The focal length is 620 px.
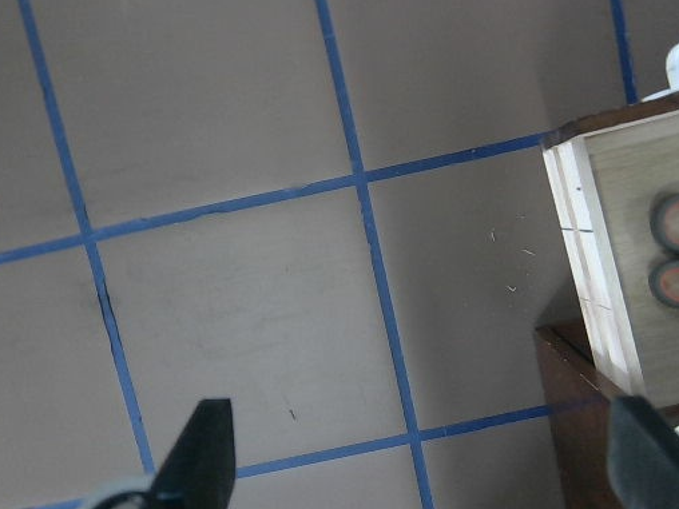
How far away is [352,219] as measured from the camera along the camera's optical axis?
535 millimetres

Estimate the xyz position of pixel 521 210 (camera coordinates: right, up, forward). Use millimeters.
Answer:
(158, 38, 526)

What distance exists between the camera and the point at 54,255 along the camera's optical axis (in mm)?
553

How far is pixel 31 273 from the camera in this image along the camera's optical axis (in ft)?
1.823

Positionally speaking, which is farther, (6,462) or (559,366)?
(6,462)

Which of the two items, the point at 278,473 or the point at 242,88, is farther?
the point at 278,473

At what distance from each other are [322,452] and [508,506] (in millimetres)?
173

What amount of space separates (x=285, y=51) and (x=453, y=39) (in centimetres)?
14.3

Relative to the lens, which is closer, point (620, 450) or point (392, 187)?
point (620, 450)

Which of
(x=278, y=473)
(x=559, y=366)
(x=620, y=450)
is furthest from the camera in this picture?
(x=278, y=473)

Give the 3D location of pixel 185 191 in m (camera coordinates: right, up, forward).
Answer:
(-0.133, 0.054, 0.540)

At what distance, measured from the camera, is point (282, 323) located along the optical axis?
548 millimetres

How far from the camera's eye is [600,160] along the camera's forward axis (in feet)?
1.309

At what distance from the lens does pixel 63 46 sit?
0.532 metres

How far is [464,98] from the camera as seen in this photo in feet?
1.698

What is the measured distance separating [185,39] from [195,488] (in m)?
0.477

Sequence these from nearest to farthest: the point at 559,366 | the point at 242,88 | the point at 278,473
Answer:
1. the point at 559,366
2. the point at 242,88
3. the point at 278,473

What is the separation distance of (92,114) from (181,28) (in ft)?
0.346

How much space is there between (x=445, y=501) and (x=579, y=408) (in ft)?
0.545

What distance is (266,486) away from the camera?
1.856 ft

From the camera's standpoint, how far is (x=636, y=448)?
13.1cm

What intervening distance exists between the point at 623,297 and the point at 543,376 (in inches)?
6.71

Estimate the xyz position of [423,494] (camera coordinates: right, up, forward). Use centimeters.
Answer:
(7.5, -21.5, 55.9)
